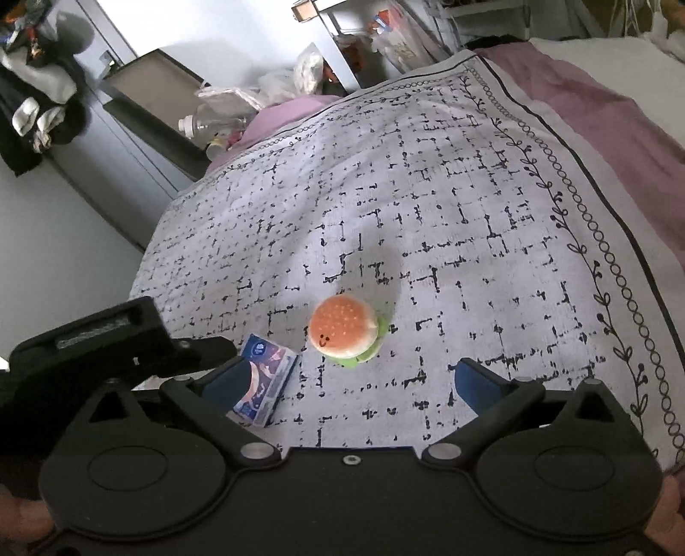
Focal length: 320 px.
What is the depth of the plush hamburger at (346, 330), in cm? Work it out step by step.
True size ≈ 4.7 cm
Edge pixels: (331, 358), (363, 301)
Size in the image = √((363 − 331)² + (358 − 301)²) = 65 px
Depth = focal length × true size / size in the image = 320 × 4.7 / 65 = 23.1 cm
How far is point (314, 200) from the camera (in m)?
0.392
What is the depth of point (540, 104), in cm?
32.5
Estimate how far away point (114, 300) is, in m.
1.283
